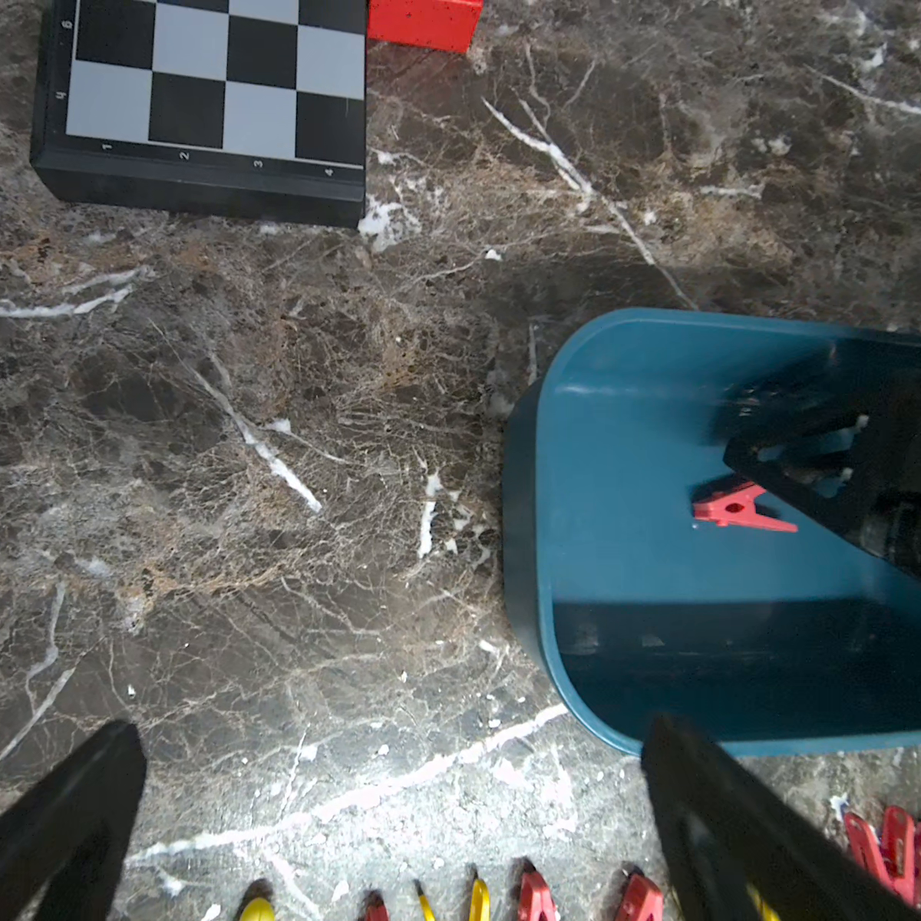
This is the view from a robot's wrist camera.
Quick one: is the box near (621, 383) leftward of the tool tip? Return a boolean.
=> False
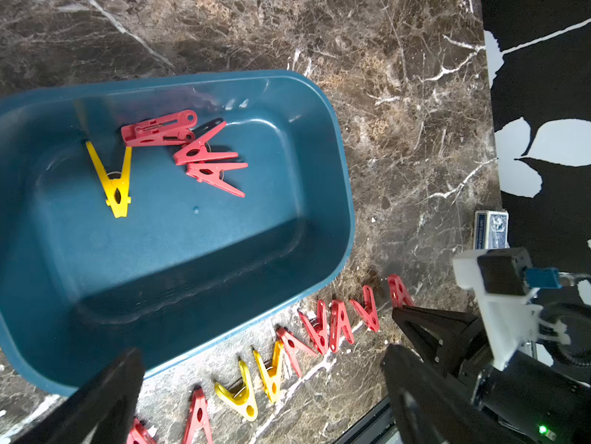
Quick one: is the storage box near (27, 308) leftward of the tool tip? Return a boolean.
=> True
